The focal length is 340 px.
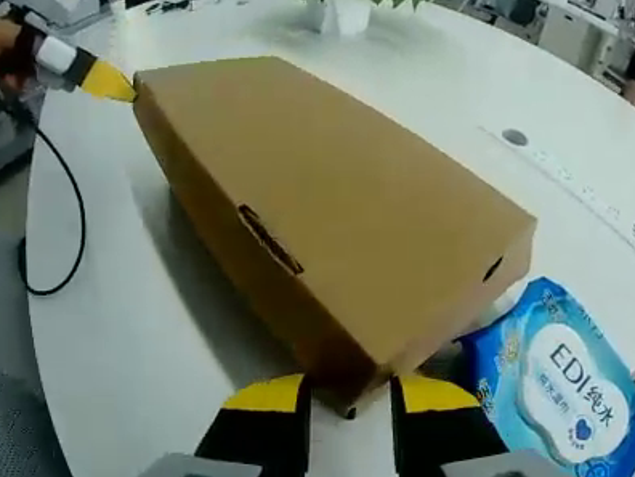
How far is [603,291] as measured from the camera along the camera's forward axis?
0.24m

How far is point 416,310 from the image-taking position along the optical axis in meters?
0.11

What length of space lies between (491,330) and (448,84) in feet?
1.45

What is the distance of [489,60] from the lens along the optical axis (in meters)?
0.57

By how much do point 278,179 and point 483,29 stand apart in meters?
0.95

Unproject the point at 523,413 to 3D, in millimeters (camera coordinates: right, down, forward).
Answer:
(120, 107, 154)

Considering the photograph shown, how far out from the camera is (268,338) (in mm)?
232

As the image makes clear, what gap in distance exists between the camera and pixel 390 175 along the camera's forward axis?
0.532 feet

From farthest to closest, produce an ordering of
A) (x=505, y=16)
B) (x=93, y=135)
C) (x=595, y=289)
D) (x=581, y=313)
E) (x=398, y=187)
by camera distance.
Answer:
(x=505, y=16)
(x=93, y=135)
(x=595, y=289)
(x=581, y=313)
(x=398, y=187)

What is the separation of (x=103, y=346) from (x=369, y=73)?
512mm

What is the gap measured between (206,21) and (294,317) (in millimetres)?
949

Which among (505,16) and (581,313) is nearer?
(581,313)

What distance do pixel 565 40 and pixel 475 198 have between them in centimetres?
307.5

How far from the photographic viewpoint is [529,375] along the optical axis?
0.17 m

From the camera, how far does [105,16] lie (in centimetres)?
136.1

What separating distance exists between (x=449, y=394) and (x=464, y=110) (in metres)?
0.44

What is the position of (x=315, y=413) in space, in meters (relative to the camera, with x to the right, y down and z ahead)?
(-0.004, 0.113, 0.198)

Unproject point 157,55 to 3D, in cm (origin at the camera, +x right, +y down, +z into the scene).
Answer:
(-36.5, -39.8, 61.0)

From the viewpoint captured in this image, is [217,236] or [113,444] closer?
[217,236]

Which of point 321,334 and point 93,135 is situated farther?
point 93,135

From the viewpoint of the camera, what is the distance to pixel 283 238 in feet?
0.40

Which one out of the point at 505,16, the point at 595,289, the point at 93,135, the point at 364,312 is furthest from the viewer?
the point at 505,16

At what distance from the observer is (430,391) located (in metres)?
0.09
